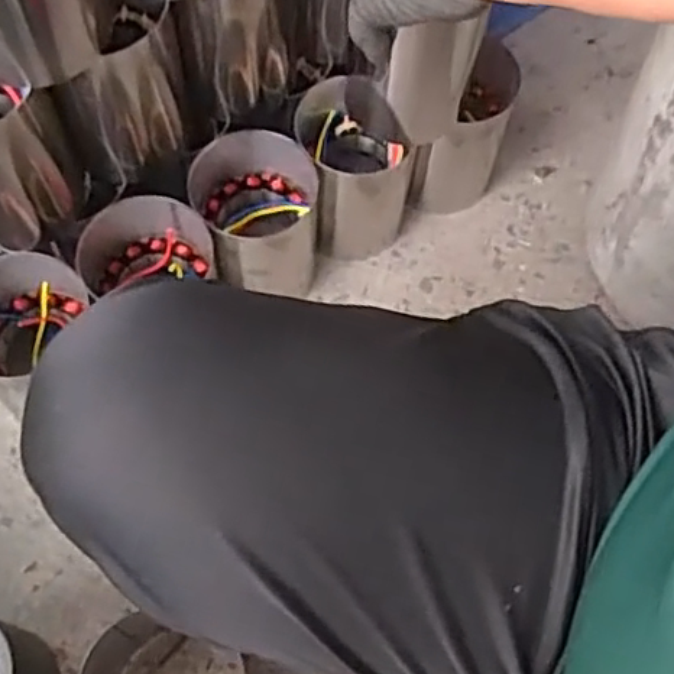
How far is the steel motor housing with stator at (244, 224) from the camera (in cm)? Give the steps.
Edge pixels: (251, 130), (251, 292)
Real size ≈ 16.7 cm
Size in the image = 292 - 130 = 162 px
Focal length ≈ 840 px
Depth = focal length · real size / size in the image = 840 · 16.7 / 162 = 86.6 cm
